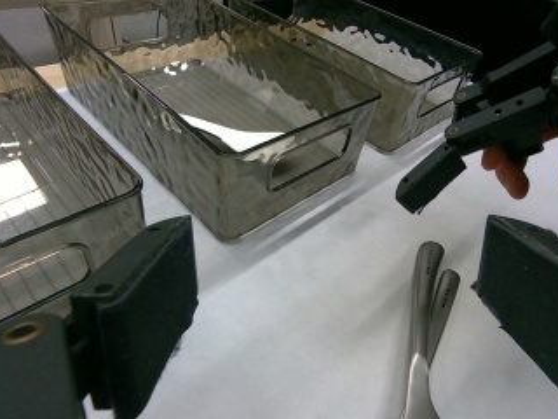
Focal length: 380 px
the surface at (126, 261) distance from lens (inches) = 3
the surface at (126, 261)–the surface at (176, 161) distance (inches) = 8
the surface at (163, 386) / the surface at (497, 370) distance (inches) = 8
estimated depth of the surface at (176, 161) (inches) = 10
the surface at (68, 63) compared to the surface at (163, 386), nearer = surface at (163, 386)
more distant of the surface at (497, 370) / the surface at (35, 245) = surface at (497, 370)
